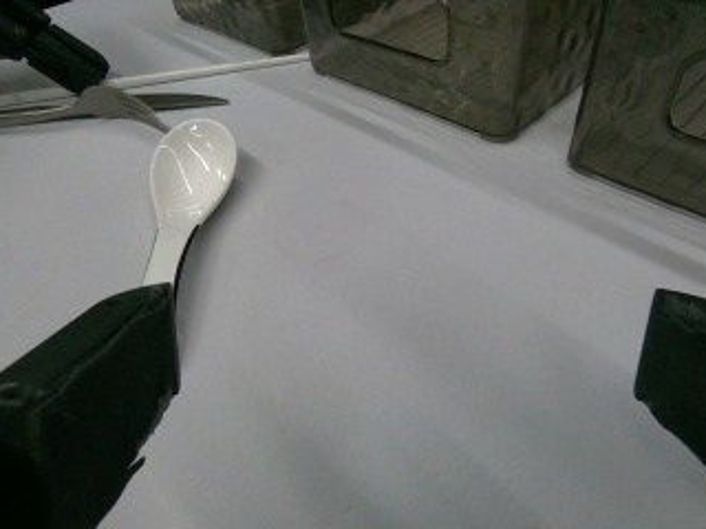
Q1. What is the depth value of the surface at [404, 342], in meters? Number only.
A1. 0.162

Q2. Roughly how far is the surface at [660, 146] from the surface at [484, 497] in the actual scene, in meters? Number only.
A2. 0.143

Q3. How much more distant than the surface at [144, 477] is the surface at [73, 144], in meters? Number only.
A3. 0.144

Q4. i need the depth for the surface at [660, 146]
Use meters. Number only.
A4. 0.178

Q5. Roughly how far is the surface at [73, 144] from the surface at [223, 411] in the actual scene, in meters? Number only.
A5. 0.218

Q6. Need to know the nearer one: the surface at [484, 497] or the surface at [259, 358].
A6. surface at [484, 497]

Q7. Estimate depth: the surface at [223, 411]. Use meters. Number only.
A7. 0.153

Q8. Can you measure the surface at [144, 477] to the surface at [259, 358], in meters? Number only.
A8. 0.049

